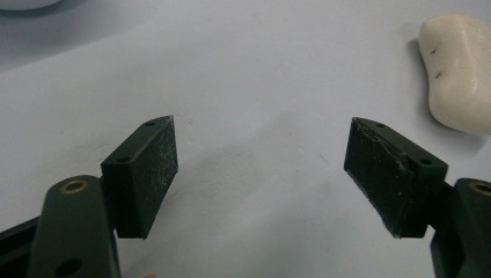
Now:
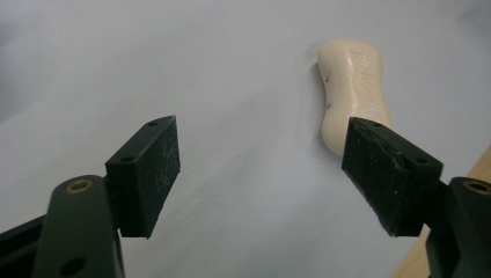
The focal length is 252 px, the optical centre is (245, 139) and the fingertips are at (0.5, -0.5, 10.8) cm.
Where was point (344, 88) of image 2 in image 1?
[459, 56]
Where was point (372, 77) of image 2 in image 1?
[490, 49]
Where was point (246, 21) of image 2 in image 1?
out of view
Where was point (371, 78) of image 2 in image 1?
[488, 49]
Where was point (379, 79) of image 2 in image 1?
out of view
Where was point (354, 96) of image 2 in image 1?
[475, 64]
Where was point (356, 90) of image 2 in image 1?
[475, 58]
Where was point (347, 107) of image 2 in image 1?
[467, 74]
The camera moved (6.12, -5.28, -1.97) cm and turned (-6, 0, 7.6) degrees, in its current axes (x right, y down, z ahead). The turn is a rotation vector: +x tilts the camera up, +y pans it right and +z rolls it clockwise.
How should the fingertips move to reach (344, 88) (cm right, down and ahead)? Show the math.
Match in image 1: (459, 56)
Lens distortion: small
With the camera's turn undone = (459, 56) rotated by (6, 0, -7.6) degrees = (454, -4)
Disparity in x = 454 − 344 = 110 px
Pixels from centre = 454 − 245 = 209 px
Depth = (focal length × move right − pixels from centre × move ahead) ÷ disparity = (252 × 6.12 − 209 × (-1.97)) ÷ 110 = (1542.24 − (-411.73)) ÷ 110 = 1953.97 ÷ 110 = 17.8 cm
Right of the camera = (x − centre x) × depth ÷ focal length = (344 − 245) × 17.8 ÷ 252 = 7.0 cm
Down from the camera = (y − centre y) × depth ÷ focal length = (88 − 139) × 17.8 ÷ 252 = -3.6 cm
From the fingertips = (right, down, depth) − fingertips = (7.0, -3.6, 17.8) − (0.5, -0.5, 10.8) = (6.5, -3.1, 7.0) cm
Between the fingers? no
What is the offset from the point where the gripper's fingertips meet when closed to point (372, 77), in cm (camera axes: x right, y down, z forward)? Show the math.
Match in image 1: (490, 49)
Lens distortion: small
With the camera's turn undone = (490, 49) rotated by (6, 0, -7.6) degrees = (486, -16)
Disparity in x = 486 − 372 = 114 px
Pixels from centre = 486 − 245 = 241 px
Depth = (focal length × move right − pixels from centre × move ahead) ÷ disparity = (252 × 6.12 − 241 × (-1.97)) ÷ 114 = (1542.24 − (-474.77)) ÷ 114 = 2017.01 ÷ 114 = 17.7 cm
Right of the camera = (x − centre x) × depth ÷ focal length = (372 − 245) × 17.7 ÷ 252 = 8.9 cm
Down from the camera = (y − centre y) × depth ÷ focal length = (77 − 139) × 17.7 ÷ 252 = -4.4 cm
From the fingertips = (right, down, depth) − fingertips = (8.9, -4.4, 17.7) − (0.5, -0.5, 10.8) = (8.4, -3.9, 6.9) cm
Between the fingers? no
